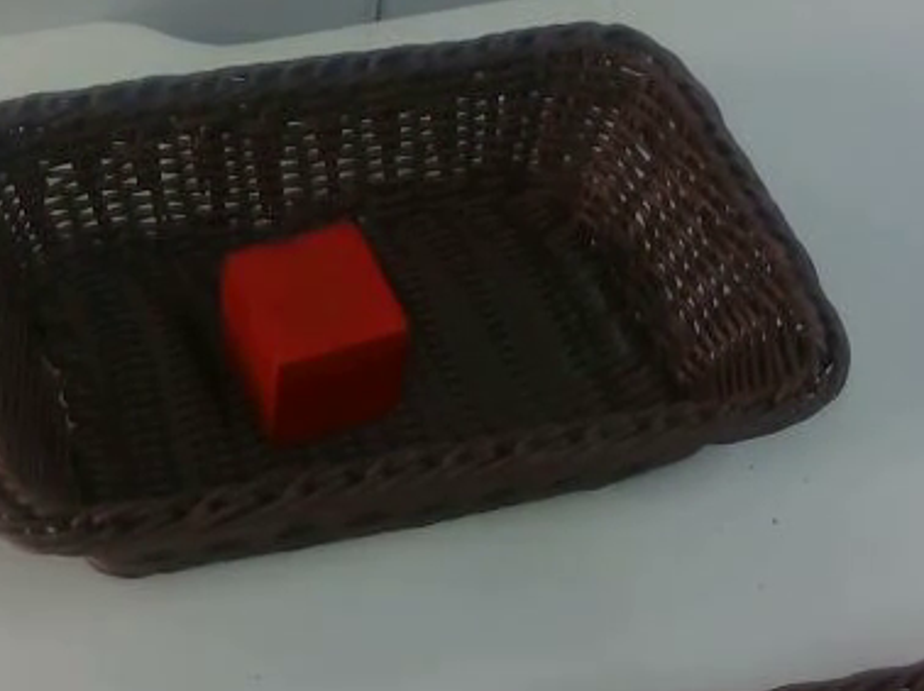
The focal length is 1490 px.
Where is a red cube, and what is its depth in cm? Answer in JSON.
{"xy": [314, 316], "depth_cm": 49.3}
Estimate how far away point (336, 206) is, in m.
0.59
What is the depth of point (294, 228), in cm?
59.0
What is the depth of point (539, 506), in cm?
53.7
